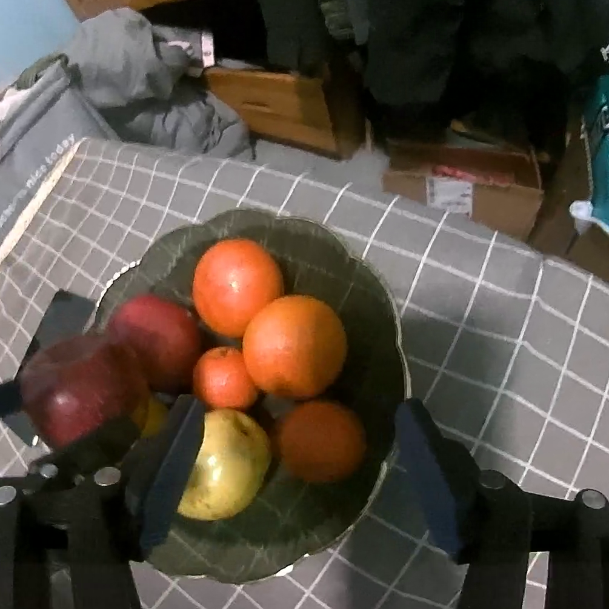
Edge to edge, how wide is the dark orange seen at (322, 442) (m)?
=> 0.050 metres or so.
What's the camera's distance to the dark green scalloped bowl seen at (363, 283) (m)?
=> Depth: 0.217 metres.
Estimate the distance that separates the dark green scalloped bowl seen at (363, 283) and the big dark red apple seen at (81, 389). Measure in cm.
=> They're about 16.0 centimetres apart.
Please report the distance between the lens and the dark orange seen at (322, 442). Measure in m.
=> Roughly 0.193 metres.
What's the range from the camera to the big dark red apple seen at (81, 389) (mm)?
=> The depth is 136 millimetres.
